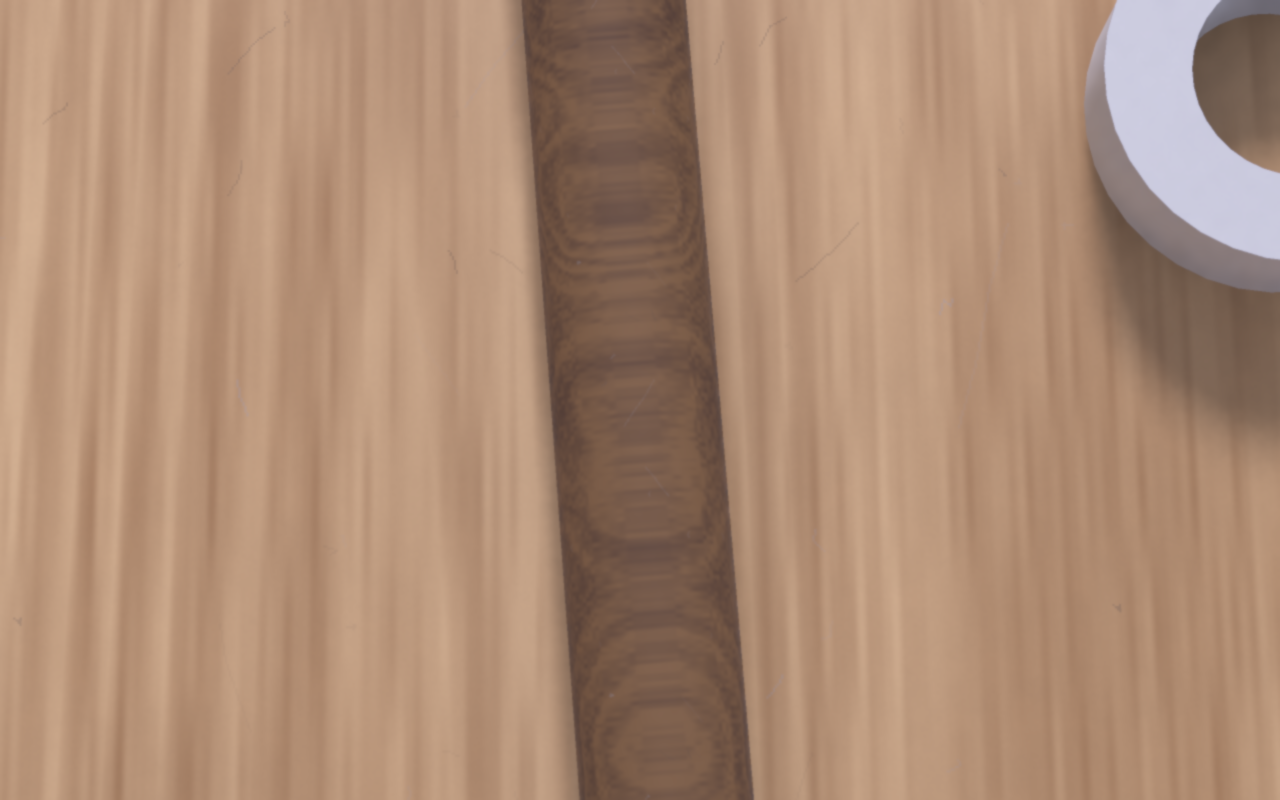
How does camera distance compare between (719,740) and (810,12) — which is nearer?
(719,740)

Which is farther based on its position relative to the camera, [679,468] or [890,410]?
[890,410]

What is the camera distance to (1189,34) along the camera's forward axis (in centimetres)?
40.2

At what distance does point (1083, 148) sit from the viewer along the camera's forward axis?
418 mm

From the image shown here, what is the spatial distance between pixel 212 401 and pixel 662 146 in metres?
0.080

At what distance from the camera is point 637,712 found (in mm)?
376

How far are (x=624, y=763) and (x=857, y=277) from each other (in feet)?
0.286

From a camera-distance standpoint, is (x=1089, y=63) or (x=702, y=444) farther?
(x=1089, y=63)

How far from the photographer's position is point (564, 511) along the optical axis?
0.390m

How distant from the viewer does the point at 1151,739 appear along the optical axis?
0.400 meters

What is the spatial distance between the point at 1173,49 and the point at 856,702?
10.8cm

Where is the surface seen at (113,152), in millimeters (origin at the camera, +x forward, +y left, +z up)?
(418, 82, 39)

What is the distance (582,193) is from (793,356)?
44mm

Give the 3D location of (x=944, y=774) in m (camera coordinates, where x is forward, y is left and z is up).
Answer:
(0.399, -0.045, -0.056)

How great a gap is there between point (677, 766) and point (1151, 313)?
0.344 feet

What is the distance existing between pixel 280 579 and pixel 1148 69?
0.495 feet

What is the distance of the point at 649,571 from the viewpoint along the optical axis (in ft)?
1.246

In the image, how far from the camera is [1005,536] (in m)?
0.406

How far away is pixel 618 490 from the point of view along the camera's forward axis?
1.255 ft

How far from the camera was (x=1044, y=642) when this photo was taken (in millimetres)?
403

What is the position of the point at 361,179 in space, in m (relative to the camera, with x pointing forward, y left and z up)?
(0.418, 0.043, 0.034)
